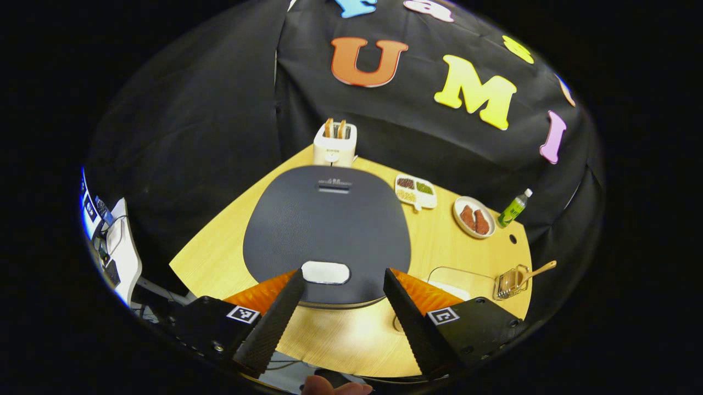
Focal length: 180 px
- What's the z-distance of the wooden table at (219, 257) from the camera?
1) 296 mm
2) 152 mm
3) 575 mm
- 1
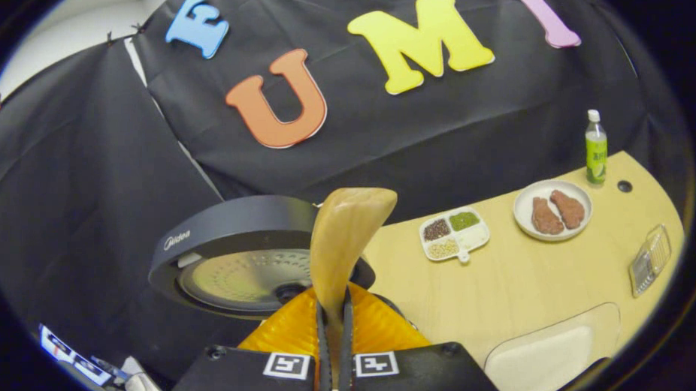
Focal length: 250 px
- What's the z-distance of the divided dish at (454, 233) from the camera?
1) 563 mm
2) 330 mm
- 1
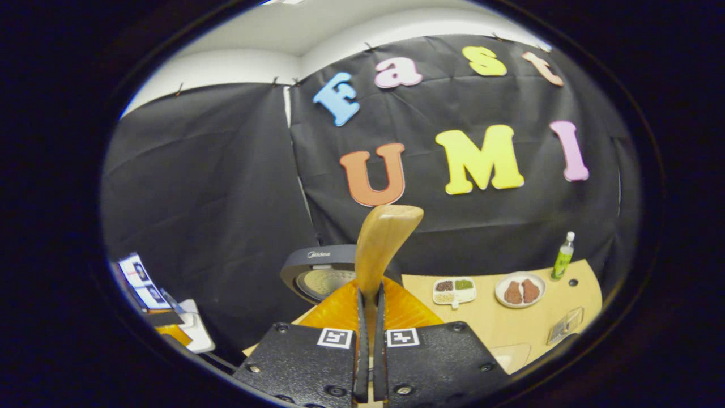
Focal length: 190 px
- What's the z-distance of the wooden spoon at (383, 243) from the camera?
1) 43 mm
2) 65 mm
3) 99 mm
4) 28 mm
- 3
